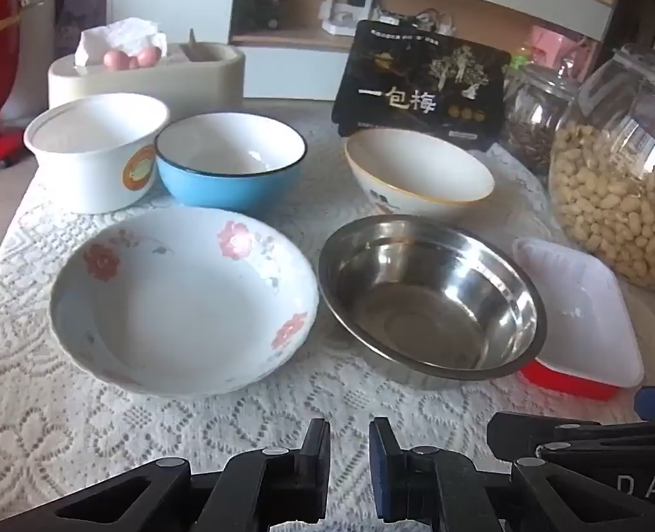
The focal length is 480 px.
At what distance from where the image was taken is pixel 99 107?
0.467 metres

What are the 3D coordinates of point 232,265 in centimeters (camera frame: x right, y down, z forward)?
(-7.7, -0.1, 38.3)

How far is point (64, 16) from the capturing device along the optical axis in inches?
59.28

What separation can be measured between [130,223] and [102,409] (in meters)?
0.156

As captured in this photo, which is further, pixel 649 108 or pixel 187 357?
pixel 649 108

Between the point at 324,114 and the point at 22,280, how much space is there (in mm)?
494

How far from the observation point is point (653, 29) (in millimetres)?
1984

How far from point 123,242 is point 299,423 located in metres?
0.200

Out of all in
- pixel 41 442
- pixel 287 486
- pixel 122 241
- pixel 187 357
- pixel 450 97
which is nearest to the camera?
pixel 287 486

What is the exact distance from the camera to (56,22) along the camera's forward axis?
1.503 metres

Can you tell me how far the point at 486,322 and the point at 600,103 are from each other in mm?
323

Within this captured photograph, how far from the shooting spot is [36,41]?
1.285m

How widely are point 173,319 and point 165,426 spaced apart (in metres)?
0.088

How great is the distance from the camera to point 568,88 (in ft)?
2.018

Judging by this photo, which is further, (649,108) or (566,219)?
(566,219)

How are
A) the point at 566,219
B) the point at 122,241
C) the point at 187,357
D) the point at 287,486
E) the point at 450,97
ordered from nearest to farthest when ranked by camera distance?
the point at 287,486 < the point at 187,357 < the point at 122,241 < the point at 566,219 < the point at 450,97

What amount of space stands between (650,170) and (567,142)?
113 millimetres

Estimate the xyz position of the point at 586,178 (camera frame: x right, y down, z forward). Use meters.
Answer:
(0.283, -0.102, 0.470)

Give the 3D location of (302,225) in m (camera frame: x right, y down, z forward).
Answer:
(-0.024, -0.039, 0.463)

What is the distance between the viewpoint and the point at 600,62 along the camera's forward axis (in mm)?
2047

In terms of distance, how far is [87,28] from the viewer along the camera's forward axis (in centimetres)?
157.4

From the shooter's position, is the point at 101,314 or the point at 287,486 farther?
the point at 101,314

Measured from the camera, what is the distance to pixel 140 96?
0.469 m
